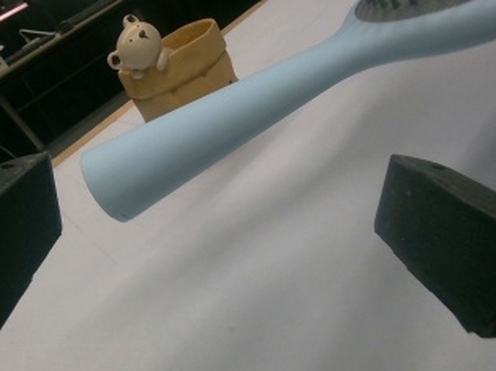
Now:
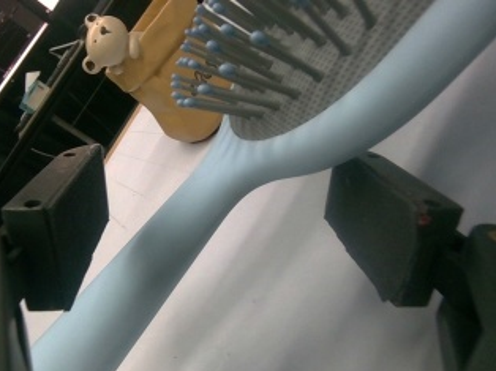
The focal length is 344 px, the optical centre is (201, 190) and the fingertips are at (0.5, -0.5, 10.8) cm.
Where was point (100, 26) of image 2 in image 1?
[140, 29]
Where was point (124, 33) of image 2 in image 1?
[158, 44]
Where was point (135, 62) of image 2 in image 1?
[157, 73]
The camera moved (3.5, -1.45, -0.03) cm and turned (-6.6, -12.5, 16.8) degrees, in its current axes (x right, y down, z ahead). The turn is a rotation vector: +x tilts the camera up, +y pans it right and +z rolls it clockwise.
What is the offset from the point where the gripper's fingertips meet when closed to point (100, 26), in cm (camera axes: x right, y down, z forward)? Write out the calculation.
Match in image 1: (140, 29)
Lens distortion: small
With the camera's turn undone = (140, 29) rotated by (6.6, 12.5, -16.8) degrees = (162, -1)
Disparity in x = 162 - 100 = 62 px
Pixels from centre = 162 - 201 = -39 px
Depth = (focal length * move right - pixels from centre * move ahead) / disparity = (344 * 3.5 - (-39) * (-0.03)) / 62 = (1204 - 1.17) / 62 = 1202.83 / 62 = 19.4 cm
Right of the camera = (x - centre x) * depth / focal length = (100 - 201) * 19.4 / 344 = -5.7 cm
Down from the camera = (y - centre y) * depth / focal length = (26 - 190) * 19.4 / 344 = -9.2 cm
Offset = (right, down, depth) - fingertips = (-5.7, -9.2, 19.4) - (0.5, -0.5, 10.8) = (-6.2, -8.7, 8.6) cm
Would the fingertips close on that exact spot? no
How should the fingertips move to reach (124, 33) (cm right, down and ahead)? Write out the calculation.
Match in image 1: (158, 44)
Lens distortion: small
With the camera's turn undone = (158, 44) rotated by (6.6, 12.5, -16.8) degrees = (184, 7)
Disparity in x = 184 - 124 = 60 px
Pixels from centre = 184 - 201 = -17 px
Depth = (focal length * move right - pixels from centre * move ahead) / disparity = (344 * 3.5 - (-17) * (-0.03)) / 60 = (1204 - 0.51) / 60 = 1203.49 / 60 = 20.1 cm
Right of the camera = (x - centre x) * depth / focal length = (124 - 201) * 20.1 / 344 = -4.5 cm
Down from the camera = (y - centre y) * depth / focal length = (33 - 190) * 20.1 / 344 = -9.2 cm
Offset = (right, down, depth) - fingertips = (-4.5, -9.2, 20.1) - (0.5, -0.5, 10.8) = (-5.0, -8.7, 9.3) cm
Would the fingertips close on that exact spot? no
